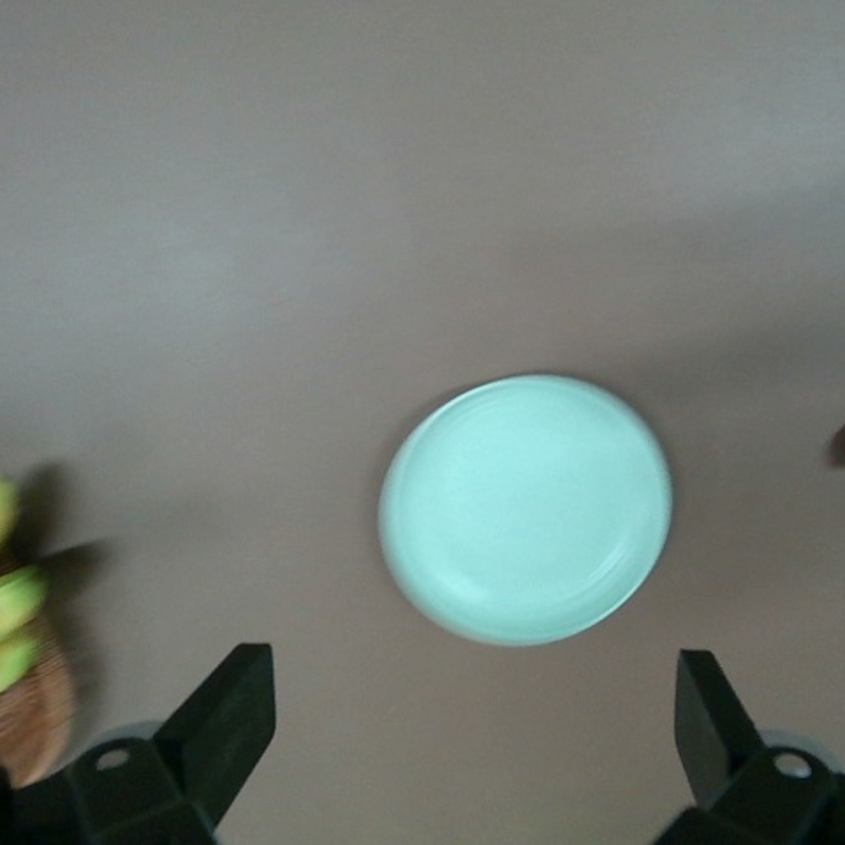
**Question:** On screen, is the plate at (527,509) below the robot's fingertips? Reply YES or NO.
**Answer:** NO

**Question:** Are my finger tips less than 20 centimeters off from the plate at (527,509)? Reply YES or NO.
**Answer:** NO

